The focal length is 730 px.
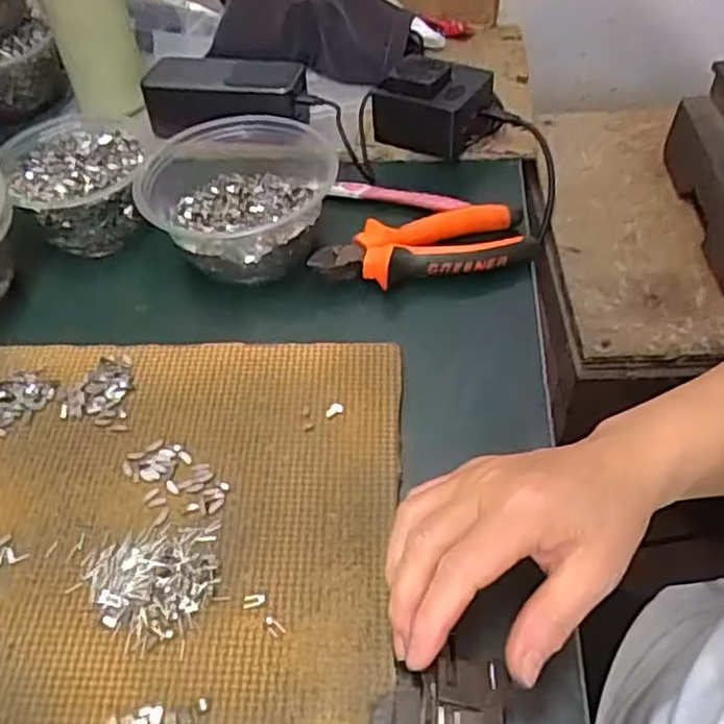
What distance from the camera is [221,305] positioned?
51.2cm

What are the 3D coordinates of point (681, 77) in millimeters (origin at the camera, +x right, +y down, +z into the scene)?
(325, -289, 743)

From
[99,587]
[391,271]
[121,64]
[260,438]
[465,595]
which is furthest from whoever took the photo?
[121,64]

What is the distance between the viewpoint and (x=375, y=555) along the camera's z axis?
36.1cm

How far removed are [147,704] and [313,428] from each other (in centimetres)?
16.0

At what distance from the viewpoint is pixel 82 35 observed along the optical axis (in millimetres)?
629

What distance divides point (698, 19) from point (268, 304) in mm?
511

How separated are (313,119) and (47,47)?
0.813 feet

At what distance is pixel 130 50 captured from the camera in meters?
0.658

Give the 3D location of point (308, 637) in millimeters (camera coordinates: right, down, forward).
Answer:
(-25, 127, 336)

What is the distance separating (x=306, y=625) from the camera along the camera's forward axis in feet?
1.114

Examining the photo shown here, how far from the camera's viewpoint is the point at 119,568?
363mm

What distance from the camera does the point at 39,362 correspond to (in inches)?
18.00

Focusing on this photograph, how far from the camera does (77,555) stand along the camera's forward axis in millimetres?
372

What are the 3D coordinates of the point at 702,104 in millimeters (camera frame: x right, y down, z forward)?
(255, -192, 547)

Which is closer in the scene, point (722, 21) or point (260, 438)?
point (260, 438)

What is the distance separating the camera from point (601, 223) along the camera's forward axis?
55.1cm

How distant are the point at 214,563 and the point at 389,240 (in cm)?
24.1

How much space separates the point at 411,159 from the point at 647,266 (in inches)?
7.91

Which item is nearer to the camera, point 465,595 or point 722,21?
point 465,595

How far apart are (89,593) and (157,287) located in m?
0.225

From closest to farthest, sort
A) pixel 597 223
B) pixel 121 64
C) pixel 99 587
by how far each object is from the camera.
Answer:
pixel 99 587 < pixel 597 223 < pixel 121 64

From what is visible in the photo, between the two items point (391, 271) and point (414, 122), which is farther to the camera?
point (414, 122)
